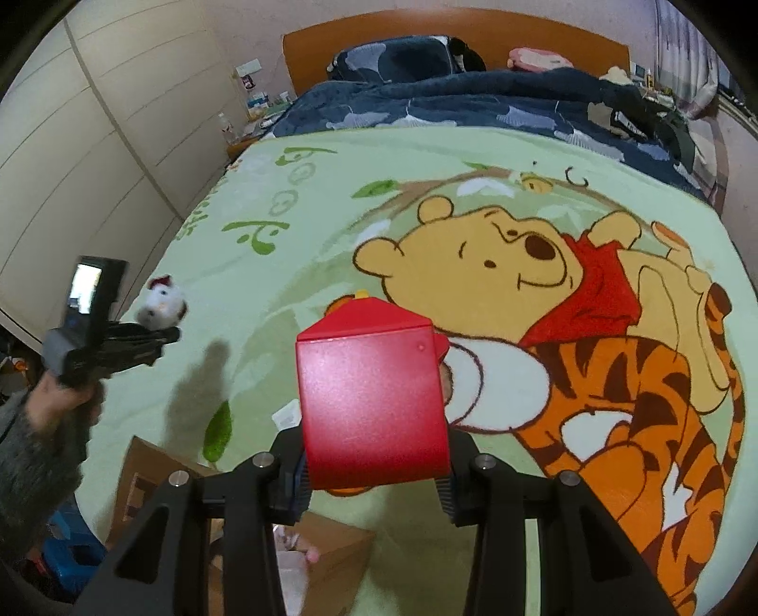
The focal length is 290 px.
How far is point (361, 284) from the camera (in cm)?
42.1
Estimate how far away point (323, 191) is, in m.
0.564
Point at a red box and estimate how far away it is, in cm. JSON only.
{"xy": [372, 398], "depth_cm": 7.7}
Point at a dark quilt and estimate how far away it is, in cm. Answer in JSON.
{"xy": [474, 104], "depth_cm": 70.4}
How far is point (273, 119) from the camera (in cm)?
123.8
